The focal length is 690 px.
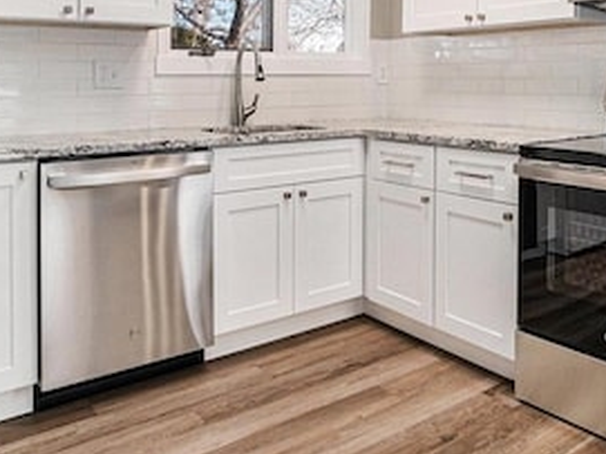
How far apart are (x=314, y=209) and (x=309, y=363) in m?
0.67

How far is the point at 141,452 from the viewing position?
2464 millimetres

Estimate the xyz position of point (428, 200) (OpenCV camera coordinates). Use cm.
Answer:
(54, -12, 294)

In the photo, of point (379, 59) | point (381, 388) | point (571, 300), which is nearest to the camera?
point (571, 300)

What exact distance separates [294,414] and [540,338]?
0.92 m

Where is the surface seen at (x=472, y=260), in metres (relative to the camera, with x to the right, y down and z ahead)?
(0.69, 0.14, 2.76)

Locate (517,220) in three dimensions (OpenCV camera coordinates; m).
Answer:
(0.80, -0.02, 2.49)

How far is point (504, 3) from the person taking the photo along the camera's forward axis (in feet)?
9.29

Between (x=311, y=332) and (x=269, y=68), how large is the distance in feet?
4.56

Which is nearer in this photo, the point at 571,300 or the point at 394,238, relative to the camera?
the point at 571,300

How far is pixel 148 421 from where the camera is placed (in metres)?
2.68

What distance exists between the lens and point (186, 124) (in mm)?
3550

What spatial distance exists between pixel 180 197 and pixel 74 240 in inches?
15.7

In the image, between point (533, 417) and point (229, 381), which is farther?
point (229, 381)

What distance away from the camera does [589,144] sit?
2339mm

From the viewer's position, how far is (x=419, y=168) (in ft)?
9.73

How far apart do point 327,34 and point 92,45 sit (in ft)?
4.43

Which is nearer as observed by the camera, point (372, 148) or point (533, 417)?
point (533, 417)

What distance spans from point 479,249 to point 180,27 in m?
1.90

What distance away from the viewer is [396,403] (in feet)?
8.69

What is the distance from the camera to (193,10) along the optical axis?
11.7 ft

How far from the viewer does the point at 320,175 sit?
321 cm

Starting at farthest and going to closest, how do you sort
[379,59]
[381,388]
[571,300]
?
[379,59] → [381,388] → [571,300]
